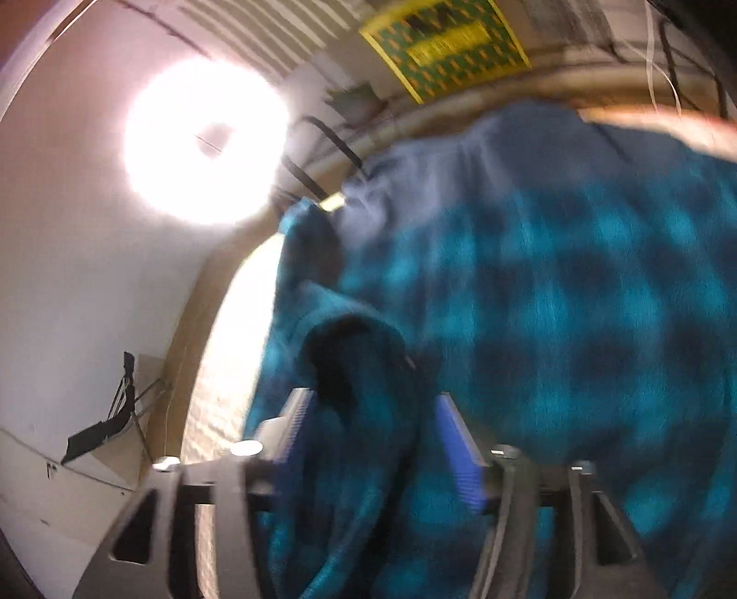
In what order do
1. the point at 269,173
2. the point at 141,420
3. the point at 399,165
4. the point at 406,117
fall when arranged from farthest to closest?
the point at 141,420 > the point at 406,117 > the point at 269,173 > the point at 399,165

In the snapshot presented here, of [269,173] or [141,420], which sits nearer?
[269,173]

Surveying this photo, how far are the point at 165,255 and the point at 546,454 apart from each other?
259.6 cm

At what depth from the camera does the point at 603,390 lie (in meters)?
0.10

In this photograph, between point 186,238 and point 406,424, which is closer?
point 406,424

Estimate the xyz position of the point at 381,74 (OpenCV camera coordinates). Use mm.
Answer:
(31, -742, 623)

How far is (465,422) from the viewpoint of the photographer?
0.09 metres

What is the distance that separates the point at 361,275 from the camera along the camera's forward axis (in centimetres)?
25.6

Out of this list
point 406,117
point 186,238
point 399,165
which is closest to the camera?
point 399,165

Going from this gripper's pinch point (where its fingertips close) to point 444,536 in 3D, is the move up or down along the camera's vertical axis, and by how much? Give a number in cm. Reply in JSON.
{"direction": "down", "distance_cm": 7.3}

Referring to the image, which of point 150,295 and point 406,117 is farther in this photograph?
point 150,295

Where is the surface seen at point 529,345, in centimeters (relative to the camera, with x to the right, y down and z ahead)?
(8.5, 1.4, 13.5)

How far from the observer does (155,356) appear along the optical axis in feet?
6.01

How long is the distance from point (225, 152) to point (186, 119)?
119mm

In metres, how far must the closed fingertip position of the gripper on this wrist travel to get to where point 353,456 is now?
0.05

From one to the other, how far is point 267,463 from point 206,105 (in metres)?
0.59

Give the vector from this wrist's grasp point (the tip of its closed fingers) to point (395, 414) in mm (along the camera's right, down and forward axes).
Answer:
(13, 16, 22)

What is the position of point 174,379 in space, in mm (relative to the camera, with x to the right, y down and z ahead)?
(-1340, 409, 1579)

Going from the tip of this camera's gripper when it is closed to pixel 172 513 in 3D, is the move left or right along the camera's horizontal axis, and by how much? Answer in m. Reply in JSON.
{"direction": "left", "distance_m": 0.049}

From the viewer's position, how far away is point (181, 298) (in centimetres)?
204.4

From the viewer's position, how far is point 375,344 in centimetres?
16.1

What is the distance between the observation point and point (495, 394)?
13.4cm

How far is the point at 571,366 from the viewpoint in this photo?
0.12 metres

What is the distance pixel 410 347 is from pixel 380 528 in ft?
0.38

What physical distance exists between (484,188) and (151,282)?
2.47 metres

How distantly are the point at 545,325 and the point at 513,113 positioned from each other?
0.734 feet

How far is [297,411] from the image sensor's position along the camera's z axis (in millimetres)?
97
